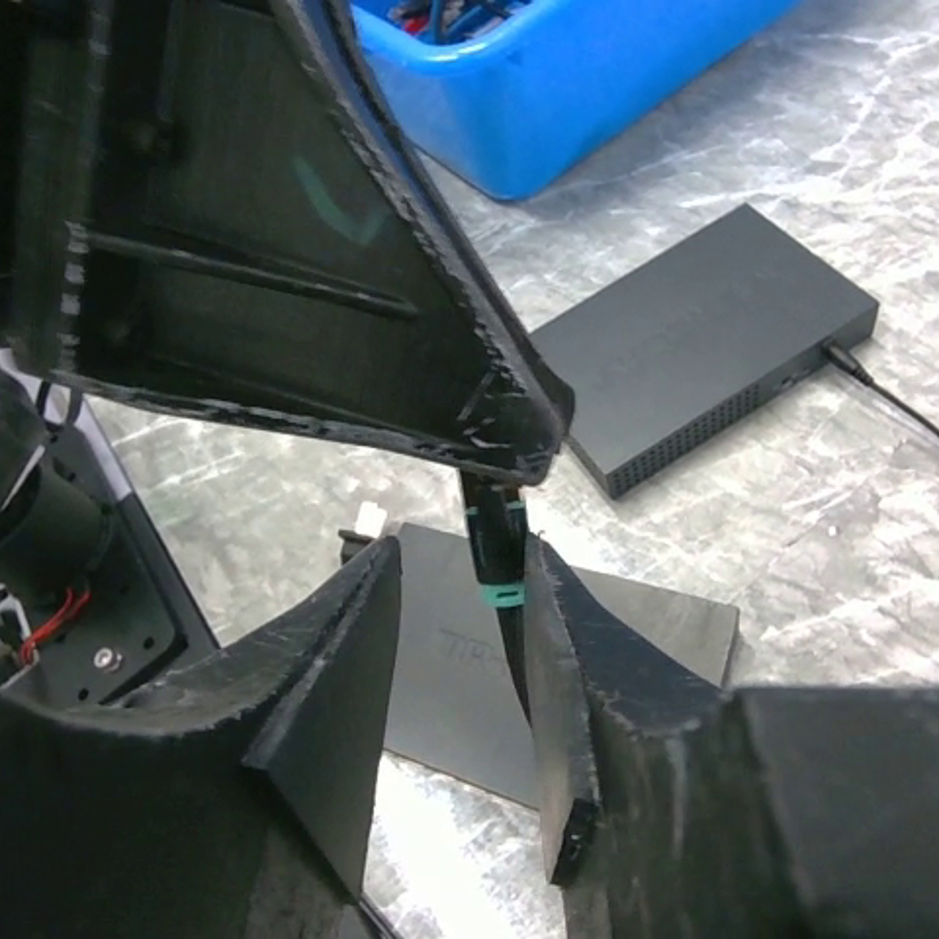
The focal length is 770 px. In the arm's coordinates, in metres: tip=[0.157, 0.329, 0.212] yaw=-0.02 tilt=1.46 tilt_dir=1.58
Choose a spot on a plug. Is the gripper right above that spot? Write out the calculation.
Plug: pixel (493, 544)
Going straight down, the gripper lands at: (616, 776)
Gap right in the picture ~ 0.008 m, after correcting for the viewing angle (in raw pixels, the point is left of the landing spot)
Gap up in the picture ~ 0.001 m
Picture right, in the arm's axes = (cos(yaw), sin(yaw)) = (cos(-0.02), sin(-0.02)) = (1.000, -0.020)
Picture up, in the arm's axes = (-sin(yaw), cos(yaw)) = (0.020, 1.000)
Move = gap right * picture right + gap up * picture up = 0.008 * (1.000, -0.020) + 0.001 * (0.020, 1.000) = (0.008, 0.001) m
Goal = tip + move = (0.157, 0.329) + (0.008, 0.001) = (0.165, 0.330) m
Distance to move = sqrt(0.008**2 + 0.001**2) = 0.008 m
Lined up (within 0.02 m)? 0.008 < 0.02, so yes
